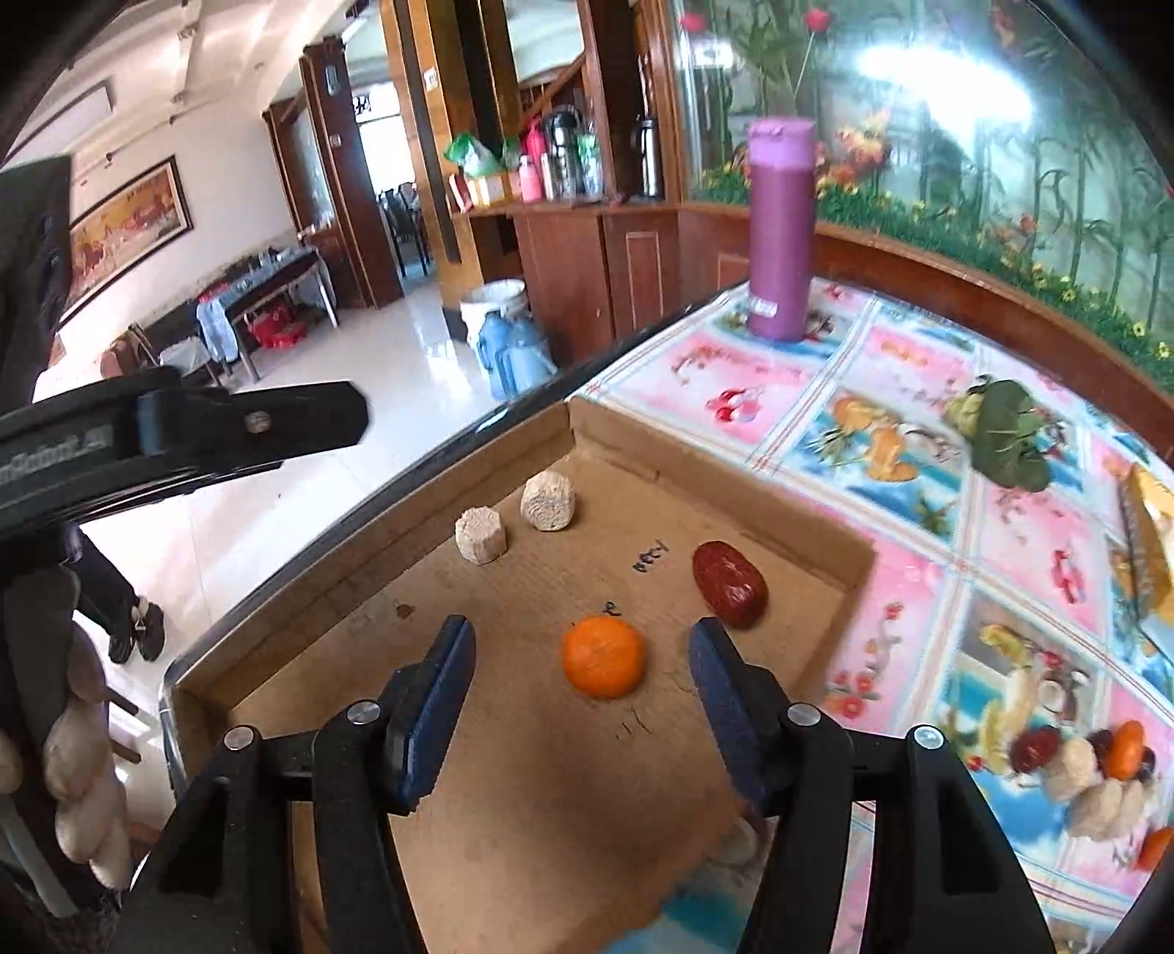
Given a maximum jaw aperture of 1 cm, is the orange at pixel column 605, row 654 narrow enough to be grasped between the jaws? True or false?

False

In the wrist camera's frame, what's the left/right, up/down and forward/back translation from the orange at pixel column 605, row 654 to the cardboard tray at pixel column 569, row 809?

Left: 1.4 cm / down: 6.0 cm / back: 2.1 cm

